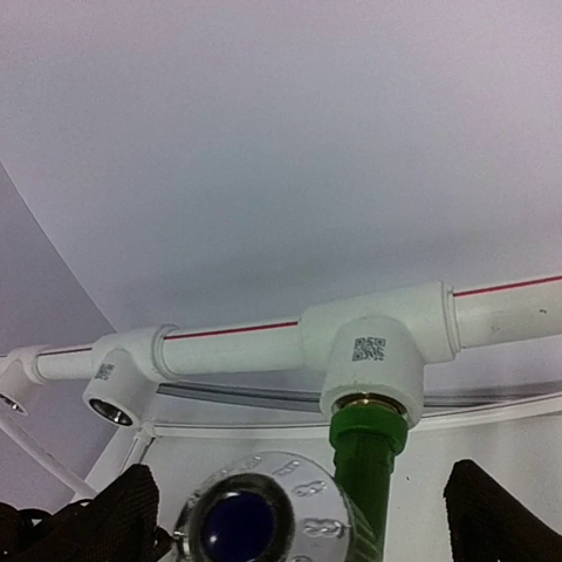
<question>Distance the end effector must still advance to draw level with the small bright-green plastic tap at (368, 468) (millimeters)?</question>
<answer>Approx. 18 millimeters</answer>
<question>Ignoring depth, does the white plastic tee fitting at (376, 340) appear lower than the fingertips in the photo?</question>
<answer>No</answer>
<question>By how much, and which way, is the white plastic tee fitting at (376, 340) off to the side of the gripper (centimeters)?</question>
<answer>Right: 2.4 centimeters</answer>
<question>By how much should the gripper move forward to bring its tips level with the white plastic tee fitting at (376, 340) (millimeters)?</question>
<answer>Approx. 57 millimeters</answer>
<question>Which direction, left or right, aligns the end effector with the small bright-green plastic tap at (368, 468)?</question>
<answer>Right</answer>
